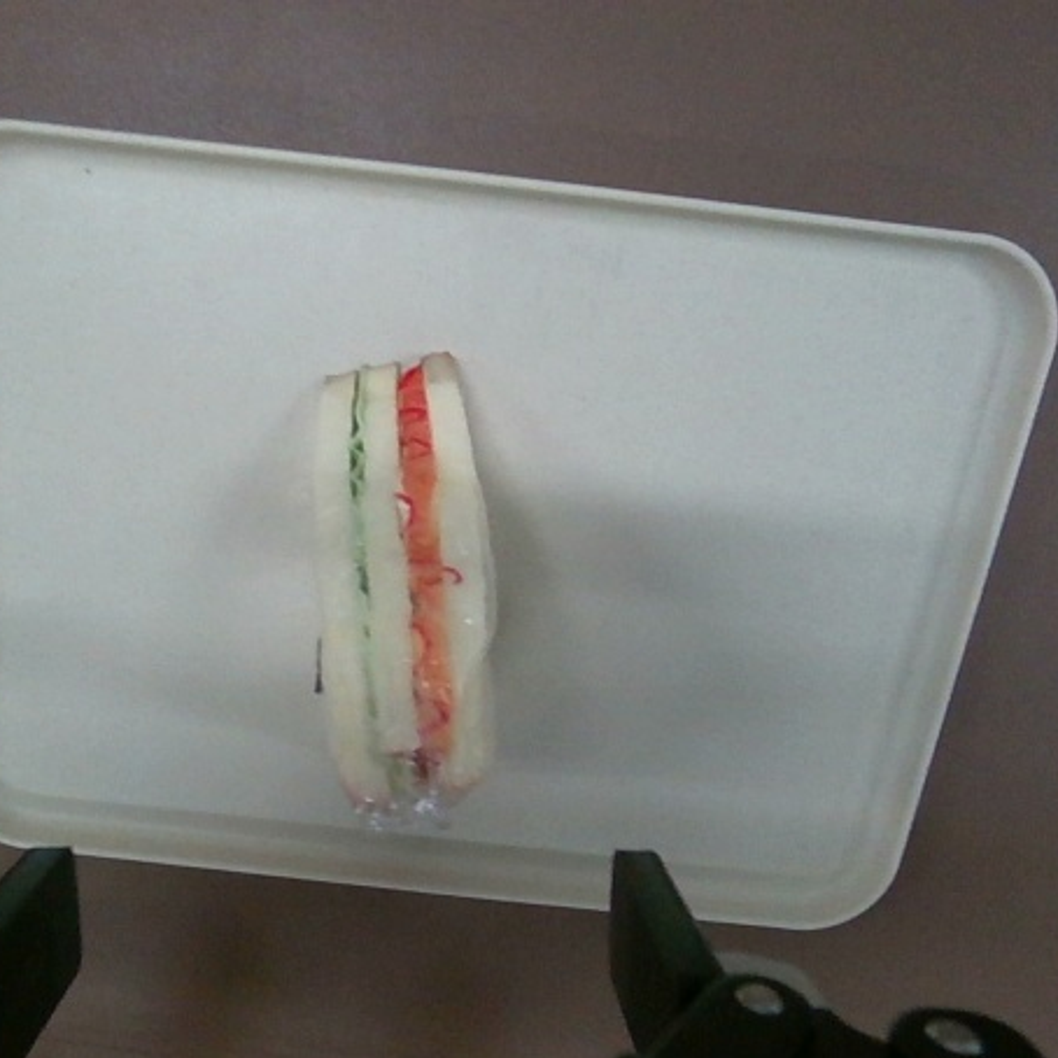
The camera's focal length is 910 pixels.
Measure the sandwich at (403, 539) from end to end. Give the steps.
Physical span ≈ 14.8 cm
Edges: (398, 365), (411, 812)
Apparent span = √((411 − 398)² + (812 − 365)²) = 447 px
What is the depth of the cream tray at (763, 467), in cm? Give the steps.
Physical span ≈ 27.0 cm
Edges: (415, 892), (495, 179)
Apparent span = √((495 − 415)² + (892 − 179)²) = 717 px
Distance from the camera = focal length × physical span / apparent span = 910 × 27.0 / 717 = 34.3 cm
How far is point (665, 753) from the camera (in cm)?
35.2
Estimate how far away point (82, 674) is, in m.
0.350
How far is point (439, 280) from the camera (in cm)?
30.5
